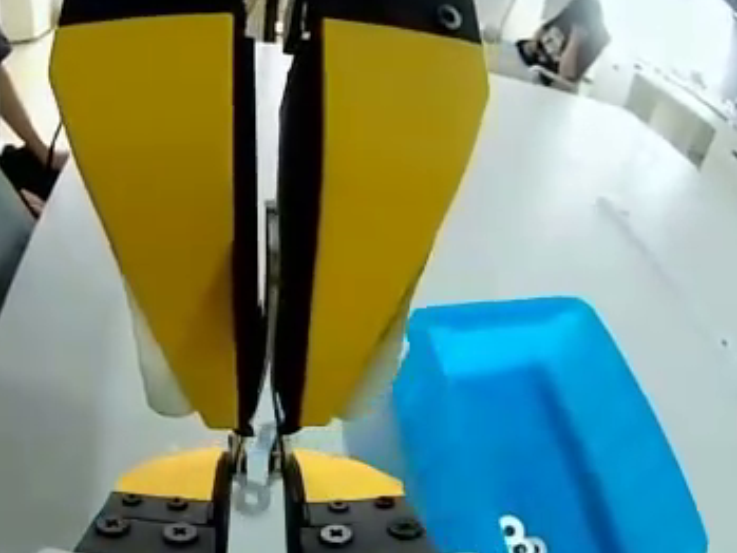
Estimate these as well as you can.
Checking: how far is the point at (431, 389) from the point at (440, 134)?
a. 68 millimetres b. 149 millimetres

b. 149 millimetres

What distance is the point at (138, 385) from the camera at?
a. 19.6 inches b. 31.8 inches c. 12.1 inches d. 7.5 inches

d. 7.5 inches

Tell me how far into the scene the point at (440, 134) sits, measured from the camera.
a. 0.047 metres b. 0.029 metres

a. 0.047 metres

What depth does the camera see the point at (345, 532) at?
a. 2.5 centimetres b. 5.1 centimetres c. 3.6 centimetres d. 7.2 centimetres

d. 7.2 centimetres

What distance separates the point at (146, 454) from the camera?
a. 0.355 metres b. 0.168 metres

b. 0.168 metres

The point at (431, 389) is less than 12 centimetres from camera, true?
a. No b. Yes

a. No

